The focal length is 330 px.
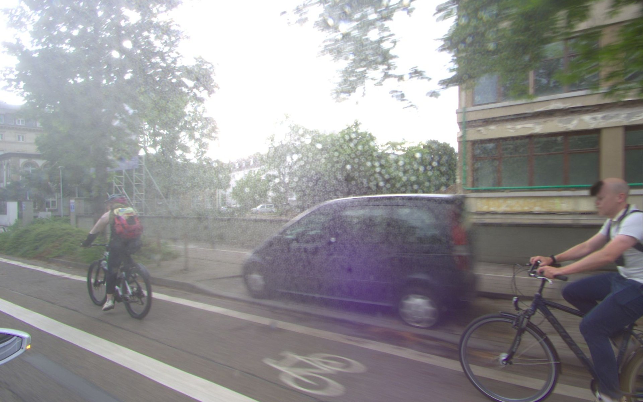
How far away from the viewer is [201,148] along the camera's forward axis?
3630 centimetres

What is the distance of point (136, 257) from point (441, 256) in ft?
13.9

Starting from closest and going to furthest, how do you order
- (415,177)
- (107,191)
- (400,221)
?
(400,221) → (107,191) → (415,177)

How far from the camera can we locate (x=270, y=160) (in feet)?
141

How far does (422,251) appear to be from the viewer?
440 cm

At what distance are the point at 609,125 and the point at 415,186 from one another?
184 ft

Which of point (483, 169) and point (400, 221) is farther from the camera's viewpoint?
point (483, 169)

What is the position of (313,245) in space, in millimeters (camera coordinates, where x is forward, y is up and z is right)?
(5322, -599, -129)

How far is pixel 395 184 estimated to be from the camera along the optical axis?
208ft

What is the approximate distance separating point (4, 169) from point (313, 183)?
4144cm

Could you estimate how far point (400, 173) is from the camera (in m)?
63.3

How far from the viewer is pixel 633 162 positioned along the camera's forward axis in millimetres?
18455

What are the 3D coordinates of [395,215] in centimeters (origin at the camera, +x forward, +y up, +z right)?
(466, -12, 104)

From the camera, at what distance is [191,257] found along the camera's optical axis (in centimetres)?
972

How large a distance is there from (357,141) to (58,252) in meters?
33.3

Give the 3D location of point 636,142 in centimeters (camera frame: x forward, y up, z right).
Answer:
(1606, 303, 1536)

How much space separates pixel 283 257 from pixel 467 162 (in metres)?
14.2

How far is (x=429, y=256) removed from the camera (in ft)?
14.3

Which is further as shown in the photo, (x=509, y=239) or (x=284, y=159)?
(x=284, y=159)

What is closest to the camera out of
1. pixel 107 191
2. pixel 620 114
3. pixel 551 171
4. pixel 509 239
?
pixel 509 239

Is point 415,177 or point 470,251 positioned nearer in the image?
point 470,251

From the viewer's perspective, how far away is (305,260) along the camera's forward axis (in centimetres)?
530

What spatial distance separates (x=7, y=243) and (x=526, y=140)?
73.6 feet
